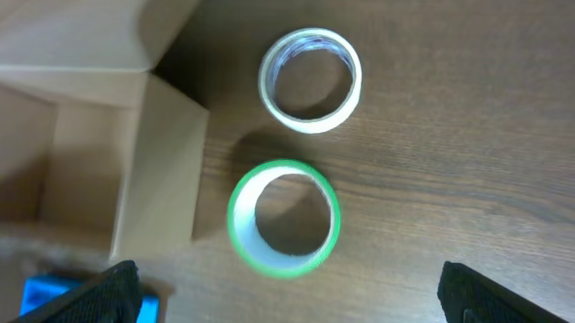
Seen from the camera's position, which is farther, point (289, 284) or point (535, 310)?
point (289, 284)

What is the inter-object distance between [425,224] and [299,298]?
0.425 ft

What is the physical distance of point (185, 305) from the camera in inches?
12.00

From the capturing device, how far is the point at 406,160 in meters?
0.278

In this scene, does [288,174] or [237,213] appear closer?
[237,213]

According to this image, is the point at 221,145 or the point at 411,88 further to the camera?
the point at 221,145

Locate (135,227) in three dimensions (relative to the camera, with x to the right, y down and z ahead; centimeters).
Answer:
(-10.9, 4.7, 22.7)

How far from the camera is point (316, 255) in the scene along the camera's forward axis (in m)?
0.237

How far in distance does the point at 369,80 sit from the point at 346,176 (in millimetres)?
92

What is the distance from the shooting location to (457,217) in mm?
264

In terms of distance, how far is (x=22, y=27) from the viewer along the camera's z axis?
27.7cm

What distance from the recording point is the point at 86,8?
268mm

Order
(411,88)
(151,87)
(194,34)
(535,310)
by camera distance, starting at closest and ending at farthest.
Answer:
(535,310), (151,87), (411,88), (194,34)

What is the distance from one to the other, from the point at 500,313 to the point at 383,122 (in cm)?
23.2

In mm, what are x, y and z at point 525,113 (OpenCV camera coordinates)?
(202, -40, 262)

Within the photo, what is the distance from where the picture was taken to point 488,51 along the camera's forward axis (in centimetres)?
27.3

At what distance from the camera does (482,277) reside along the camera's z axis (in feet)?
0.257

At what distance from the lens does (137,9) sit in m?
0.239

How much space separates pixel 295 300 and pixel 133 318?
8.47 inches

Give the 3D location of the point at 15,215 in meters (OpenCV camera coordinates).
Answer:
(-0.280, 0.056, 0.325)

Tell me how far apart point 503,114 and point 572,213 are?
0.311ft

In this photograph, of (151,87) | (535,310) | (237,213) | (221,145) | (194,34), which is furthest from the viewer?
(194,34)

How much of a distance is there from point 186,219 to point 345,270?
6.04 inches
